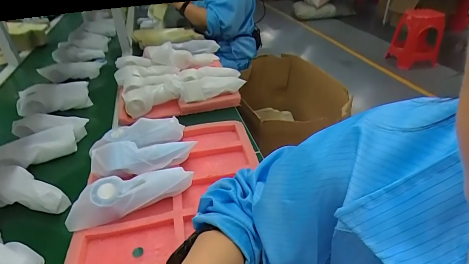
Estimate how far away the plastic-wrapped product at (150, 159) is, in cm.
58.0
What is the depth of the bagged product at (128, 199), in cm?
50.7
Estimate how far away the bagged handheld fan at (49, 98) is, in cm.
83.9
